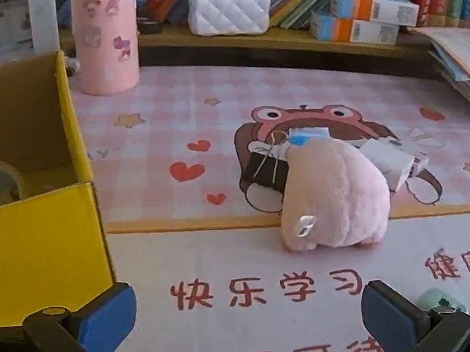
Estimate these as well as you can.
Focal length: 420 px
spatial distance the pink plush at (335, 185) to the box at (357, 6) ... 18.3 in
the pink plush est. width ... 3.0 in
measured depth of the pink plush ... 11.2 in
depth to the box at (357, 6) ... 24.7 in
